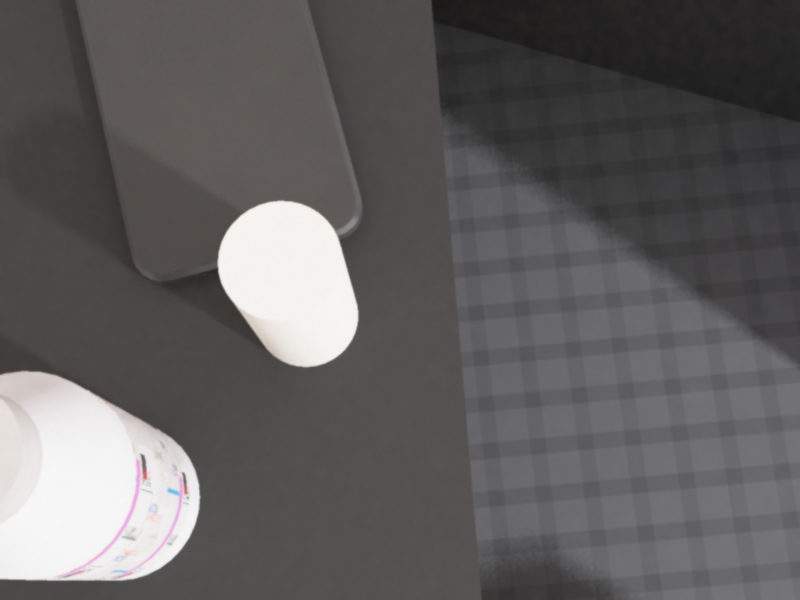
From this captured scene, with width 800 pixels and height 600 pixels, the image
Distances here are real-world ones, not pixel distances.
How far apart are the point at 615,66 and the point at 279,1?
0.883ft

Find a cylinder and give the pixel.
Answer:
(290, 282)

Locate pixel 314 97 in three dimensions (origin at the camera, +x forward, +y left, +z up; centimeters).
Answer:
(38.7, 2.8, 6.7)

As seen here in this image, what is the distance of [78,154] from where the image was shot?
1.291 feet

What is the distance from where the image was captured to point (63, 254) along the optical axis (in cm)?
38.5

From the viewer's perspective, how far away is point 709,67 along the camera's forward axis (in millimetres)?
585

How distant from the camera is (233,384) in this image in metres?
0.37

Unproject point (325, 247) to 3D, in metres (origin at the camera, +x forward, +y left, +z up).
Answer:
(0.313, 0.020, 0.014)

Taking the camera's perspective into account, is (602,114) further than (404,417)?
Yes

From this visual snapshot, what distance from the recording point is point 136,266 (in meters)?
0.38

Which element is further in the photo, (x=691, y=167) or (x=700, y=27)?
(x=691, y=167)

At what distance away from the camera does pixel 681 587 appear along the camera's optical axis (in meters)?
0.56

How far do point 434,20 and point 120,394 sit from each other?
0.33 metres

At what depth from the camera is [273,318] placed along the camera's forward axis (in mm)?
309

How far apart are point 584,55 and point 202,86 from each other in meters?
0.28

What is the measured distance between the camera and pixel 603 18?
22.48 inches

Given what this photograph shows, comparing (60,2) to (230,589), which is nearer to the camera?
(230,589)

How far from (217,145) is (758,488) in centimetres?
33.2
